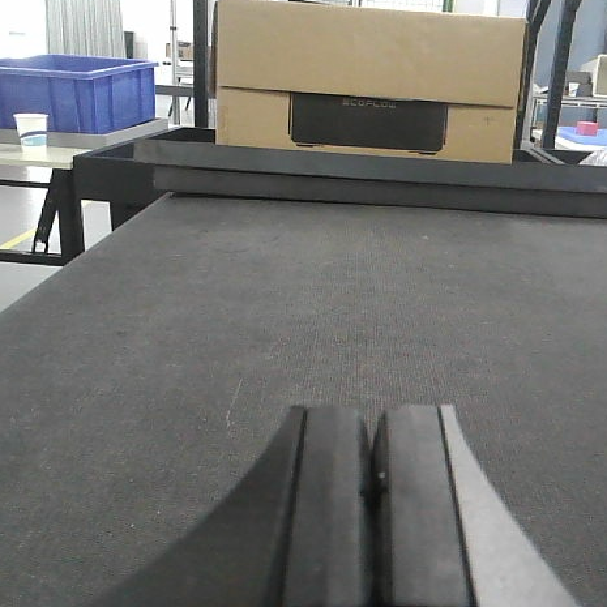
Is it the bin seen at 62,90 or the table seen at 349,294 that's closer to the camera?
The table
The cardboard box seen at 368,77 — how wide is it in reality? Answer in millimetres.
Around 208 millimetres
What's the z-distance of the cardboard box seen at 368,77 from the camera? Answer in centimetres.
Around 93.9 centimetres
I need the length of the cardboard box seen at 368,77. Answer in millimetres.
Around 455 millimetres
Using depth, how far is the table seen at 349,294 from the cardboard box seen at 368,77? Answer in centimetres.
Around 43.7 centimetres
